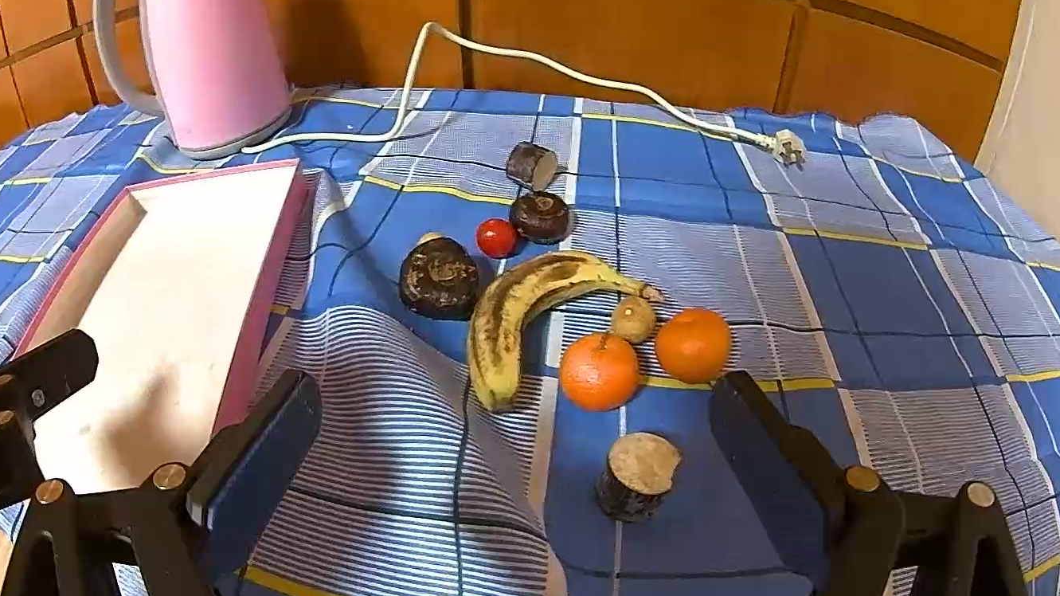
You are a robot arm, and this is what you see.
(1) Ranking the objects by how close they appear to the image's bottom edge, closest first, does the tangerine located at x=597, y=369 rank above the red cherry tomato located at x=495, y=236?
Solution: yes
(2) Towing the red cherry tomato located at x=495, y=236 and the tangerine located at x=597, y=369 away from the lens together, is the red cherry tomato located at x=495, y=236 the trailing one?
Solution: no
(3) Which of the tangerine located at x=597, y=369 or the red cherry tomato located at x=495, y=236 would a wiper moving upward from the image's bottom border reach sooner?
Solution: the tangerine
